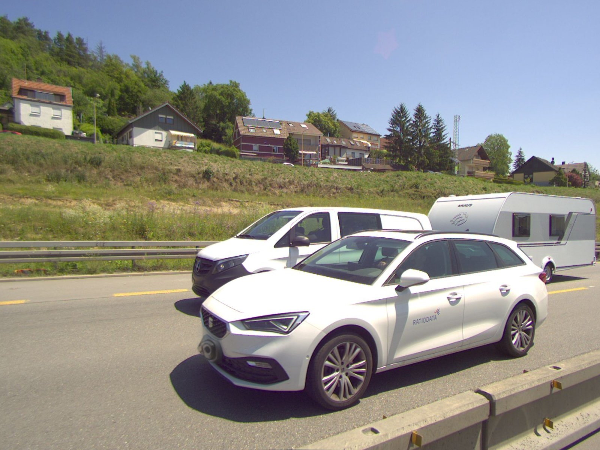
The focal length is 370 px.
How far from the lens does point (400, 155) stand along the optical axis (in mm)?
79163

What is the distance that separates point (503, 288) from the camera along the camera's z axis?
13.8 ft

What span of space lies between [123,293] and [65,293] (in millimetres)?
1100

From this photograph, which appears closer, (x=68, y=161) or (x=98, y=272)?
(x=98, y=272)

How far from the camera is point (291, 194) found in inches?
1787

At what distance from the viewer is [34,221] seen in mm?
14215

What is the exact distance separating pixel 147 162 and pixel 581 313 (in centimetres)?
3846

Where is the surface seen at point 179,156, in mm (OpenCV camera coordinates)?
(-13781, -7572, 42206)

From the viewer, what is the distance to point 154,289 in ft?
26.5

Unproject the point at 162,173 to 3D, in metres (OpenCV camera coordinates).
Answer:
(-14.20, -5.17, 38.27)

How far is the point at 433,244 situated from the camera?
176 inches

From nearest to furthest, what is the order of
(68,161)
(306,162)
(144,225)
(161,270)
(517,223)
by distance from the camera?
(517,223), (161,270), (144,225), (68,161), (306,162)

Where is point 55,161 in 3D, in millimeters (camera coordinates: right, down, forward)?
(-21551, -5368, 32525)

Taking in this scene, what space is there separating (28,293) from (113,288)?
1.49 metres

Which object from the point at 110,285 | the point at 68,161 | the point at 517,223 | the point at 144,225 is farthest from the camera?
the point at 68,161

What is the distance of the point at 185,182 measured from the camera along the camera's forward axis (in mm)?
38606

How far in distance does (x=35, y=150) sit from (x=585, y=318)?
3885cm

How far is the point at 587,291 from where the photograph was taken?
8868 mm

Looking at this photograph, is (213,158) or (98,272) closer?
(98,272)

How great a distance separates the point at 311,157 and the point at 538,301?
7244cm

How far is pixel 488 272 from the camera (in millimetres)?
4142

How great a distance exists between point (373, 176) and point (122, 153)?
3394cm

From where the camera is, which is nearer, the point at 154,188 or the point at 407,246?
the point at 407,246
